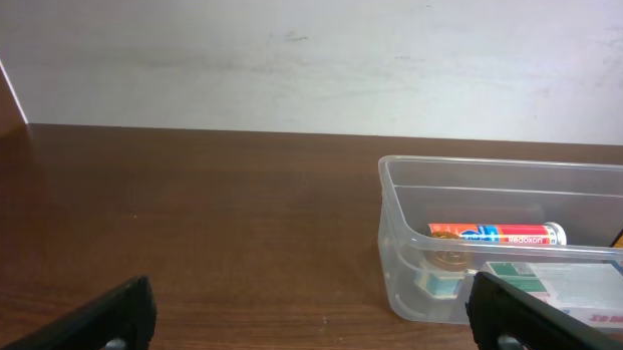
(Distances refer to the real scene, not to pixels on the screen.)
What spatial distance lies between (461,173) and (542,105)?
385 mm

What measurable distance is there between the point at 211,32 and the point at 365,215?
40.0 centimetres

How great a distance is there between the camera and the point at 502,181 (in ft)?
1.12

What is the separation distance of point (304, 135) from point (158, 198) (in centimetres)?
28.6

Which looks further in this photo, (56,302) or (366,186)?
(366,186)

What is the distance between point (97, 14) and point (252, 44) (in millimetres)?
259

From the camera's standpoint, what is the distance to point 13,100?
2.023 feet

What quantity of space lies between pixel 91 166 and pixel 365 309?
0.46m

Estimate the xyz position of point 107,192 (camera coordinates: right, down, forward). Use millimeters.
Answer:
(-274, 23, 439)

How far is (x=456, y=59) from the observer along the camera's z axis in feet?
1.82

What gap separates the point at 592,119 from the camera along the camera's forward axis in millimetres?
597

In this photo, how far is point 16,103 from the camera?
62.1 cm

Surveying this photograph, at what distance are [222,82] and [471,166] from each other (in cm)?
44.2

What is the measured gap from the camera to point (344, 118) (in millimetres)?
613

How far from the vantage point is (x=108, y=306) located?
0.07 meters

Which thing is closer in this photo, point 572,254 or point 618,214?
point 572,254

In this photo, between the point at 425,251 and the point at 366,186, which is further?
the point at 366,186

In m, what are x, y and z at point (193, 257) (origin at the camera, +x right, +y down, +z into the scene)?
(-0.122, 0.085, 0.337)

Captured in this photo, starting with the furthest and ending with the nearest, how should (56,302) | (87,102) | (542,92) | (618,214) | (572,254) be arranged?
(87,102), (542,92), (618,214), (56,302), (572,254)

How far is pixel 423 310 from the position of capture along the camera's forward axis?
266 mm

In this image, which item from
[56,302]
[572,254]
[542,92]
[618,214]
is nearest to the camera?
[572,254]

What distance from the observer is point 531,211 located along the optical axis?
35.6 centimetres

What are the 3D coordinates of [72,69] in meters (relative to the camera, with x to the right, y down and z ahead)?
(-0.431, -0.190, 0.587)
